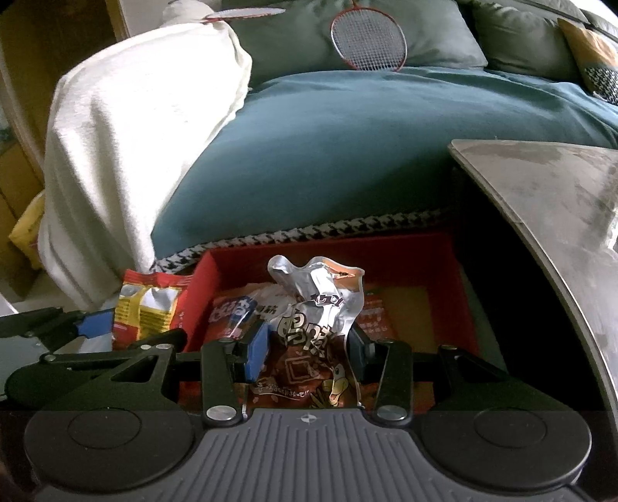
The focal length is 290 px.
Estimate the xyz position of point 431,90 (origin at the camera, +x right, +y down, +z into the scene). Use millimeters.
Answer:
(216, -302, 409)

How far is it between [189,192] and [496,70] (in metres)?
0.983

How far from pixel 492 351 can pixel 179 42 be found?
0.619m

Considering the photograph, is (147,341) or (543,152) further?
(543,152)

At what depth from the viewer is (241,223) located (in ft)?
1.052

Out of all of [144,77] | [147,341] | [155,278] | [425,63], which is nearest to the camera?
[147,341]

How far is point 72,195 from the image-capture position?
30.0 centimetres

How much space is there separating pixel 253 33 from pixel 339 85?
342 millimetres

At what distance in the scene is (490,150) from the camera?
242 millimetres

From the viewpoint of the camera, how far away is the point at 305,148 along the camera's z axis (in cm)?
29.9

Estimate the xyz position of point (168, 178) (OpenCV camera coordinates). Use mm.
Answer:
(-183, -108, 335)

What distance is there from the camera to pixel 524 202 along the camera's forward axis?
0.179m

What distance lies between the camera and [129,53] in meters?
0.259

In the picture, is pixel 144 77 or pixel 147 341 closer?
pixel 147 341

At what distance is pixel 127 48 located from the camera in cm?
26.8

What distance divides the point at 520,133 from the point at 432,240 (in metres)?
0.200

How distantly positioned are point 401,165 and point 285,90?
40.9 cm

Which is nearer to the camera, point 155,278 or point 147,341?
point 147,341

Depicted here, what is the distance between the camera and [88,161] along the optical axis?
25.4cm

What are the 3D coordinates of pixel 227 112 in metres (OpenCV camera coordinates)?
(-0.153, -0.283, 0.478)

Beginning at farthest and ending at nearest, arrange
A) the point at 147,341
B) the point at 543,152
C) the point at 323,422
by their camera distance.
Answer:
the point at 543,152 → the point at 147,341 → the point at 323,422

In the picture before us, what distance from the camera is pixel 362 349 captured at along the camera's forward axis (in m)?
0.104

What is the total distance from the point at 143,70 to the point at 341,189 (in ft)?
1.004
